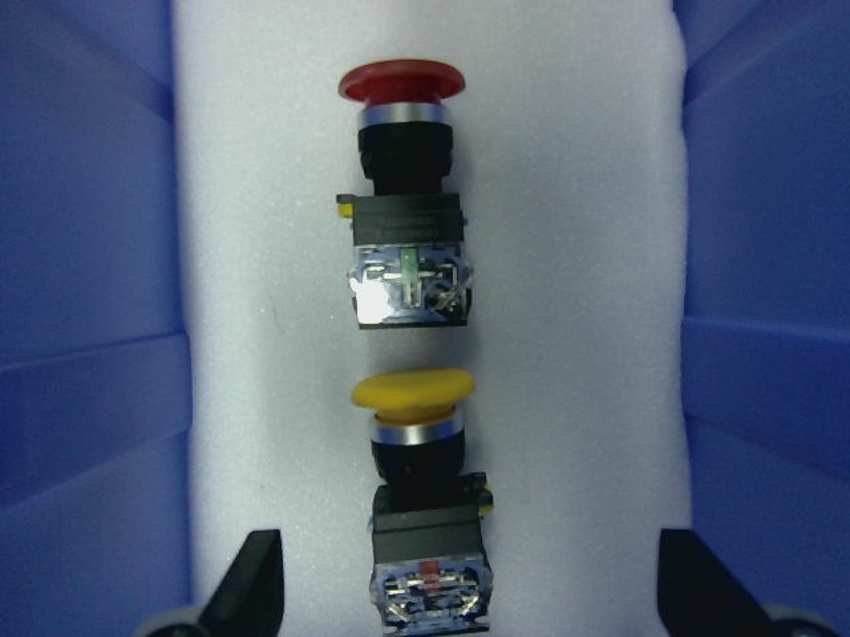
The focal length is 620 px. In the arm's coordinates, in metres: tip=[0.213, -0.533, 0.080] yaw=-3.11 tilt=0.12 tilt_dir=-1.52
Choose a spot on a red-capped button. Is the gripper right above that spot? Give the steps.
Red-capped button: at (393, 80)
Spot straight below the gripper: (471, 514)
Error right in the picture ≈ -0.021 m
Error up in the picture ≈ 0.127 m
Picture right, in the arm's axes = (cos(yaw), sin(yaw)) = (cos(-3.11), sin(-3.11)) = (-1.000, -0.032)
Picture up, in the arm's axes = (-sin(yaw), cos(yaw)) = (0.032, -1.000)
Move = error right × picture right + error up × picture up = -0.021 × (-1.000, -0.032) + 0.127 × (0.032, -1.000) = (0.025, -0.126) m
Goal = tip + move = (0.213, -0.533) + (0.025, -0.126) = (0.238, -0.659) m
Distance to move = √(0.025² + (-0.126)²) = 0.128 m
Lined up (within 0.02 m)? 0.128 ≥ 0.02, so no
